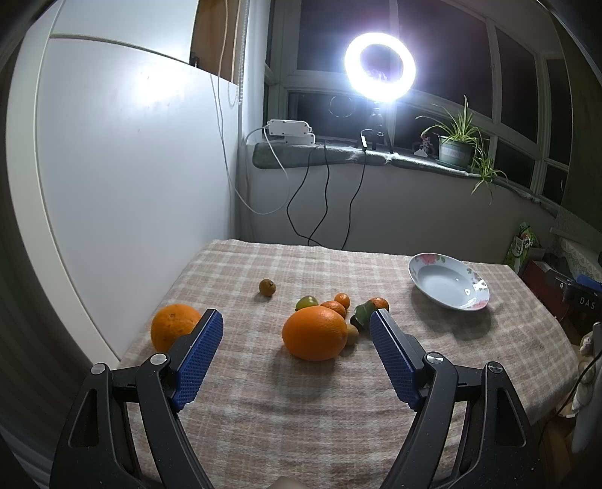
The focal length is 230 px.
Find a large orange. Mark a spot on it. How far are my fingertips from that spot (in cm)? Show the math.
Where the fingertips would meet: pixel (296, 309), depth ~ 13.1 cm
Large orange: pixel (314, 333), depth ~ 23.0 cm
Ahead = object depth - fingertip depth = 23.0 - 13.1 = 9.9 cm
Right of the fingertips ~ 1.9 cm
Down from the fingertips ~ 5.3 cm
Distance = sqrt(ahead**2 + right**2 + down**2) = sqrt(9.9**2 + 1.9**2 + 5.3**2) = 11.4 cm
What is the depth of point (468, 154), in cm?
62.7
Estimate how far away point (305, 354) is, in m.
0.235
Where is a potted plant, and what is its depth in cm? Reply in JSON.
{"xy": [458, 145], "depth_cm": 62.3}
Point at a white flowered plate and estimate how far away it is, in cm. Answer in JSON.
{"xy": [444, 279], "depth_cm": 39.8}
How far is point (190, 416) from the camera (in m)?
0.172
